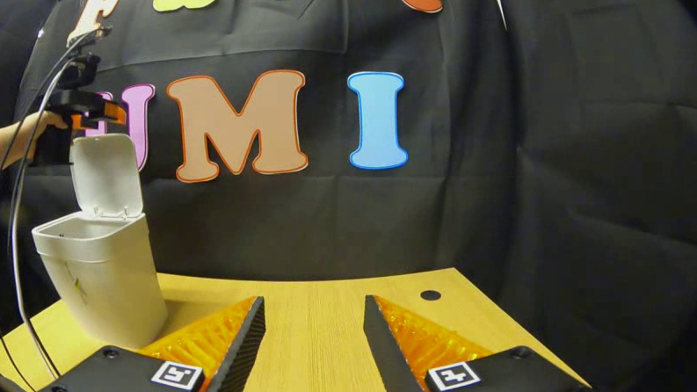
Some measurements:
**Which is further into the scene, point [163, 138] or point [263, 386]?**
Point [163, 138]

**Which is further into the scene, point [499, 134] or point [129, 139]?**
Point [499, 134]

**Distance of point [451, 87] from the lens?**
74 centimetres

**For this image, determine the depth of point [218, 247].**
74 centimetres

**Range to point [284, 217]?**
76 centimetres

